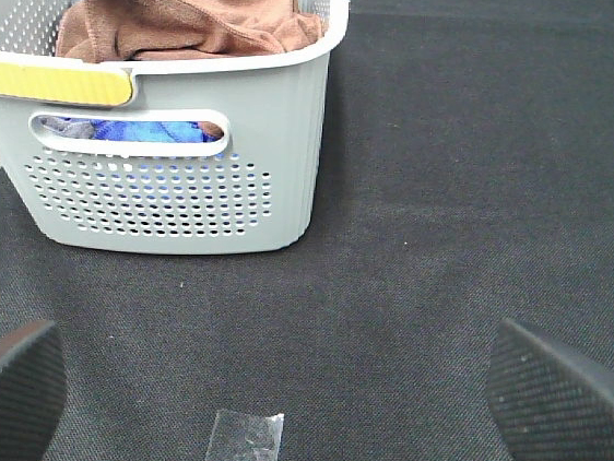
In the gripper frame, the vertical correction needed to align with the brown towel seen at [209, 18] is 2.7 inches up.
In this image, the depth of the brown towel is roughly 18.3 inches.
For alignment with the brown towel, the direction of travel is left.
